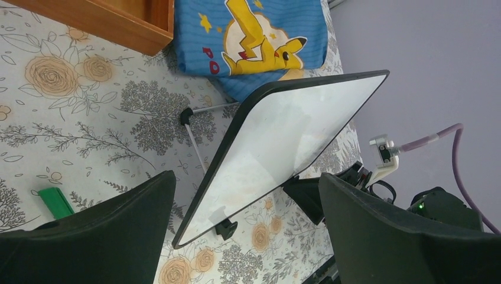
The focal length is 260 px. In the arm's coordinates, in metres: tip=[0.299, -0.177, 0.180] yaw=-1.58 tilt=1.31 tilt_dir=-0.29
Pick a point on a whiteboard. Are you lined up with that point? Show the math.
Whiteboard: pixel (293, 120)
Where the gripper would land if lowered straight down: (130, 198)
Gap right in the picture: about 0.062 m
Gap up in the picture: about 0.058 m
Picture right, in the arm's axes = (cos(yaw), sin(yaw)) = (cos(-1.58), sin(-1.58)) = (-0.009, -1.000)
Picture up, in the arm's axes = (-sin(yaw), cos(yaw)) = (1.000, -0.009)
Move = gap right * picture right + gap up * picture up = 0.062 * (-0.009, -1.000) + 0.058 * (1.000, -0.009) = (0.057, -0.063) m
Goal = tip + move = (0.299, -0.177) + (0.057, -0.063) = (0.356, -0.240) m
Length of the move = sqrt(0.057^2 + (-0.063)^2) = 0.085 m
Lined up (within 0.02 m)? 0.085 >= 0.02, so no
